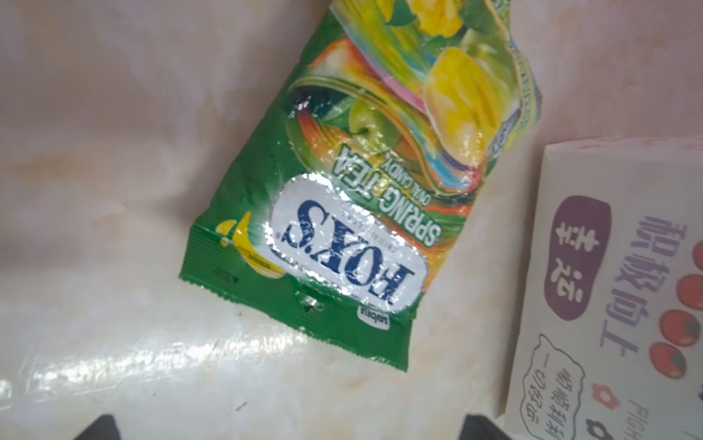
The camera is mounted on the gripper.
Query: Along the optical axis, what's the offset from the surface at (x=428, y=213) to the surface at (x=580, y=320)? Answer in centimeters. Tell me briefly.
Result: The gap is 6.4 cm.
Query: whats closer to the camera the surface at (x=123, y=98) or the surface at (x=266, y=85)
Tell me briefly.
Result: The surface at (x=123, y=98), I think.
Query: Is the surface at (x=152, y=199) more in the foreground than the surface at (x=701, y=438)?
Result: Yes.
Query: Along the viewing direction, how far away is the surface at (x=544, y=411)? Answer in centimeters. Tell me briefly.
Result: Roughly 26.8 cm from the viewpoint.
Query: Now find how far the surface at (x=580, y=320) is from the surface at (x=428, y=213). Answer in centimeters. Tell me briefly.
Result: Straight line: 13.1 cm.
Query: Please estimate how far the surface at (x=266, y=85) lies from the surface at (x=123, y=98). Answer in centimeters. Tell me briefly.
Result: It comes to 5.5 cm.
